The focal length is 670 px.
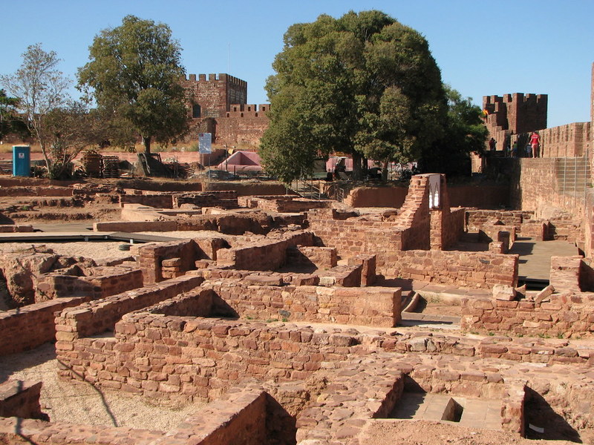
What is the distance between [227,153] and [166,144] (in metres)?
8.87

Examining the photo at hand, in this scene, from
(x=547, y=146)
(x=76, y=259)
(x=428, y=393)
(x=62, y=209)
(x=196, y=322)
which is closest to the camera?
(x=428, y=393)

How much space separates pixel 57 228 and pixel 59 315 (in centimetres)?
1275

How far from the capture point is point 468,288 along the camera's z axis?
12.4 m

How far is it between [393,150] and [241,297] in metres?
24.2

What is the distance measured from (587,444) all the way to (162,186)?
31196 millimetres

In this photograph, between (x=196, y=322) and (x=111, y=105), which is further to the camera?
(x=111, y=105)

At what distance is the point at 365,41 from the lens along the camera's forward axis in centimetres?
3475

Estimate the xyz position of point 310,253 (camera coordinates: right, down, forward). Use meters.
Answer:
(0.27, 0.61, 13.27)

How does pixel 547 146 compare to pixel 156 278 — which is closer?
pixel 156 278

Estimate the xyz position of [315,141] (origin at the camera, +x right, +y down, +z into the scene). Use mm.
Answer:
(945, -4059, 33500)

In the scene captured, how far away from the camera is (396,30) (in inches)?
1335

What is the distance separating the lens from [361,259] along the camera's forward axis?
1181 centimetres

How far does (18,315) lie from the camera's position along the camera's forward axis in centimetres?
886

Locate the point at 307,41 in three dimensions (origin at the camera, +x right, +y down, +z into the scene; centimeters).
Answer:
(57, -1036, 3828)

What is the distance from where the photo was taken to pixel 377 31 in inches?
1391

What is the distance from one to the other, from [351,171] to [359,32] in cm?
889

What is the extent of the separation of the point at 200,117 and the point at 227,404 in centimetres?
6165

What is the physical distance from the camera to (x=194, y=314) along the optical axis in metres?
8.96

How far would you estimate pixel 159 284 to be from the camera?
983 centimetres

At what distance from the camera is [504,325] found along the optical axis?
8383 millimetres

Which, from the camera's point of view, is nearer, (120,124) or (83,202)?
(83,202)

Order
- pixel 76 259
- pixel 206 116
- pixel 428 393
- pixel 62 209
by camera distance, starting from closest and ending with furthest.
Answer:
pixel 428 393
pixel 76 259
pixel 62 209
pixel 206 116
